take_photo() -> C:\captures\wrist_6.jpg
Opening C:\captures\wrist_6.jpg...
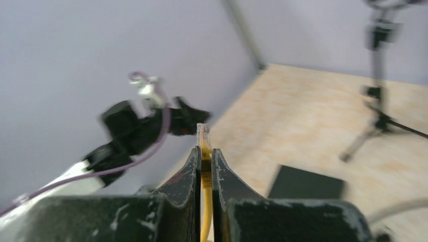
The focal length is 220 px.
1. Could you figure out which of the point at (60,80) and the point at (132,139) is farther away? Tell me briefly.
I'd go with the point at (60,80).
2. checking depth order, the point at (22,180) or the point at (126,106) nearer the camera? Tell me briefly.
The point at (126,106), I think.
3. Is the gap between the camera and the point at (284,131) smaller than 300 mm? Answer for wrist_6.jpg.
no
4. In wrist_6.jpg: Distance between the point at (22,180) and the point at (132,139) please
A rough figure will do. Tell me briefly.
About 446 mm, straight-line.
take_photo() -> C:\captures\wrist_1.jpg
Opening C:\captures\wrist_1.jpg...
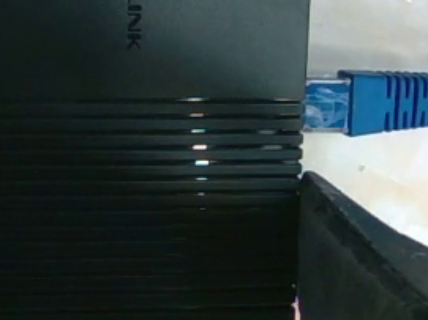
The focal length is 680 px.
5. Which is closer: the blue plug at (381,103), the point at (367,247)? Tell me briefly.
Looks like the point at (367,247).
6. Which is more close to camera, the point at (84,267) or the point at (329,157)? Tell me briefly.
The closer one is the point at (84,267).
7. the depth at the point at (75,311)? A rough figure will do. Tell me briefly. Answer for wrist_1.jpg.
The depth is 138 mm.
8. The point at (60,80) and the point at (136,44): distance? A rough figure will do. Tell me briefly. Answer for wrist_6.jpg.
Close to 242 mm.
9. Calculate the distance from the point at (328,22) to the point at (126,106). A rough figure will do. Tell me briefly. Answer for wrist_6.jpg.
Estimated: 595 mm.
